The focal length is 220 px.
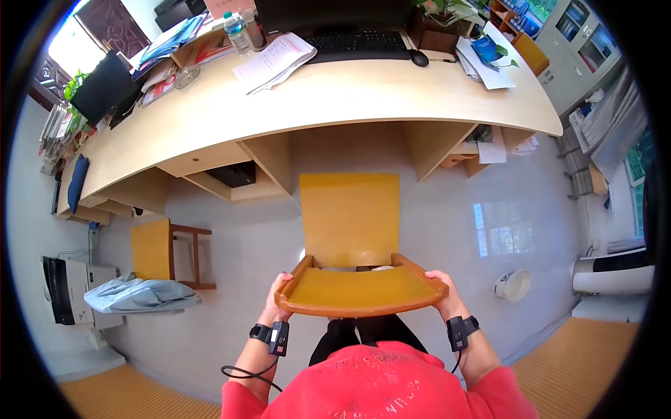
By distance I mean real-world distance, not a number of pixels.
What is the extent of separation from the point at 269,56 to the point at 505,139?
1186 millimetres

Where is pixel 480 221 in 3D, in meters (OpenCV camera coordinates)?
(2.510, 0.238, 3.120)

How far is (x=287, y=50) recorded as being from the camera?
1.919 ft

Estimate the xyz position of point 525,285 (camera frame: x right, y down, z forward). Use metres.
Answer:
(1.172, 0.481, 0.863)

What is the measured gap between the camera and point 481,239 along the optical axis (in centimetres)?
324.4

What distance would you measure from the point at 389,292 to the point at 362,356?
0.16 metres

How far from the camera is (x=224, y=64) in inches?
24.68

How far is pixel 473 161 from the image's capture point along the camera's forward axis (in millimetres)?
1126

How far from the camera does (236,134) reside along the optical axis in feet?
1.95

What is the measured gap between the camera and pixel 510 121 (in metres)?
0.58

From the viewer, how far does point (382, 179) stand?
0.74 metres

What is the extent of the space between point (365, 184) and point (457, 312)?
20.18 inches

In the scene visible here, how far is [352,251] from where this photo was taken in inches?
31.24

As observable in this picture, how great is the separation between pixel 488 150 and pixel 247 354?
1.20 meters

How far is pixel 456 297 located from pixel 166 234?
1.13 metres

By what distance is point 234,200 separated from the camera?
4.010ft

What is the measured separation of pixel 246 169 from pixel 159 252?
62.1cm

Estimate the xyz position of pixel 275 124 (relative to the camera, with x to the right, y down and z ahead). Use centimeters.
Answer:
(-17.5, -24.5, 58.2)
